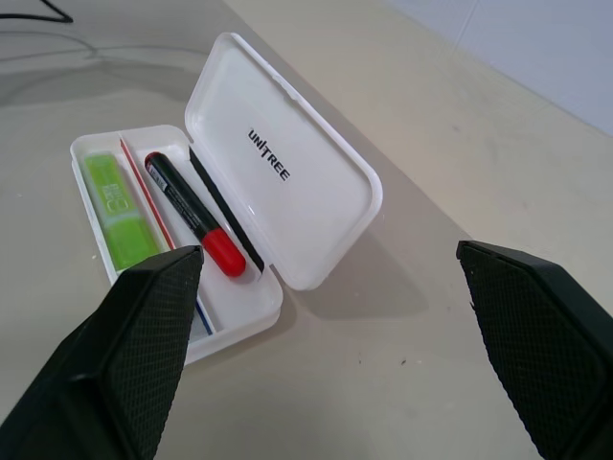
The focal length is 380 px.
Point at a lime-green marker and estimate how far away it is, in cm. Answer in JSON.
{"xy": [130, 241], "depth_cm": 22.6}
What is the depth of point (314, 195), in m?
0.205
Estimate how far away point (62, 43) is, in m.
0.386
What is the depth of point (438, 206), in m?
0.349
